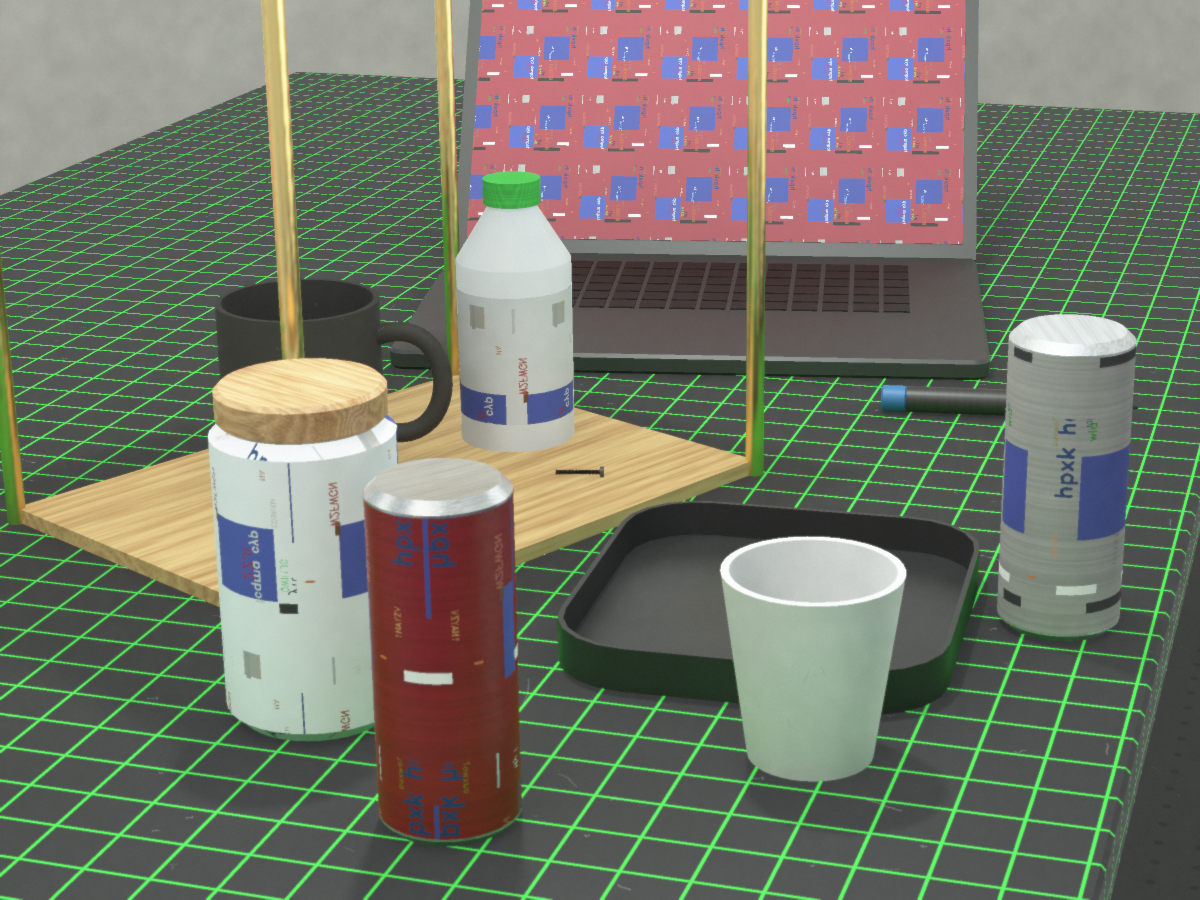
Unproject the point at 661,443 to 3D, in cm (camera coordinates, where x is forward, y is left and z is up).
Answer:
(127.6, -3.3, 0.3)

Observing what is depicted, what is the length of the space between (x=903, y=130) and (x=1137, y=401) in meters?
0.354

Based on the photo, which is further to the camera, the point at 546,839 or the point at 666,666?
the point at 666,666

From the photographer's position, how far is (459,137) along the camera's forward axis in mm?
2067

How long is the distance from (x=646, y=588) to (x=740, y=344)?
0.360m

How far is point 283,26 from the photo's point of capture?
0.960 m

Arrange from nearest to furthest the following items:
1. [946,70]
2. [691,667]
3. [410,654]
[410,654] < [691,667] < [946,70]

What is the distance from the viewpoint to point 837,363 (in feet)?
4.597

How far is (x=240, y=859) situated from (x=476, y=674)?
11.1cm

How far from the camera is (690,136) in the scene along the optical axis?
1.653m

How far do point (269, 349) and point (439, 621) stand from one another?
0.371 m

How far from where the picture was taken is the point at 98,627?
1.072m

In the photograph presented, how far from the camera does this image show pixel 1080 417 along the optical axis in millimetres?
1005

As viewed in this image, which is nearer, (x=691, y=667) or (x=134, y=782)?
(x=134, y=782)

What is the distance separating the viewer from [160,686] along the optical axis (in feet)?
3.320

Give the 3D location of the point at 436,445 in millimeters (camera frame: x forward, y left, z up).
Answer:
(1278, 87, 2)

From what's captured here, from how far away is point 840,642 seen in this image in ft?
2.935
